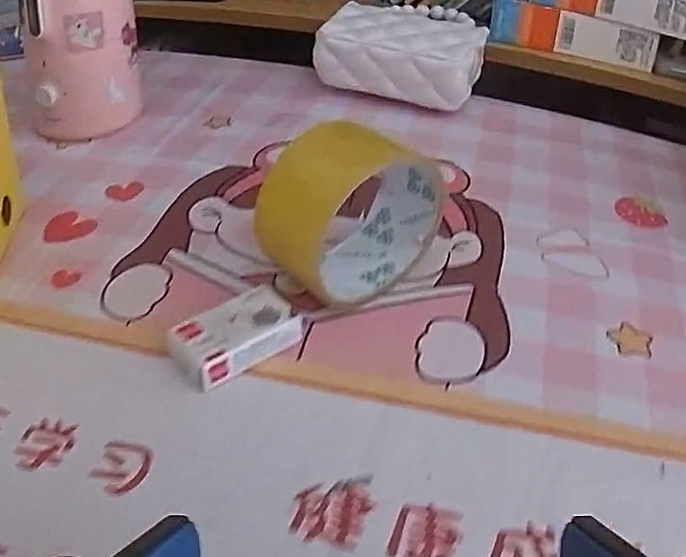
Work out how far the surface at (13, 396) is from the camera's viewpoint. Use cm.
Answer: 29.3 centimetres
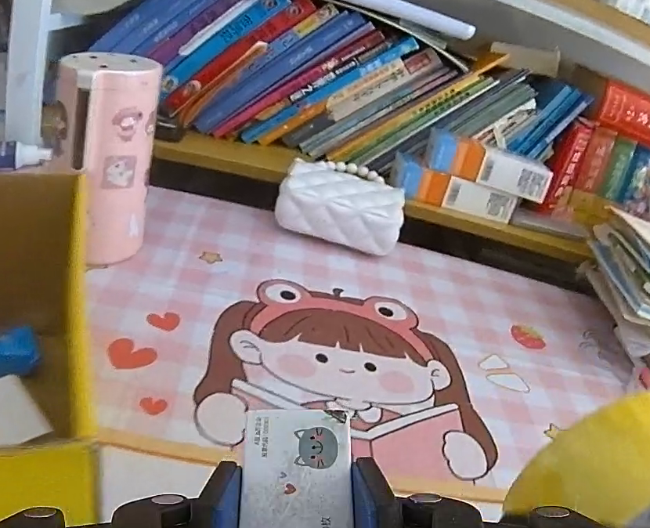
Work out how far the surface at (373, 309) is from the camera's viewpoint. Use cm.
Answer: 50.3 centimetres
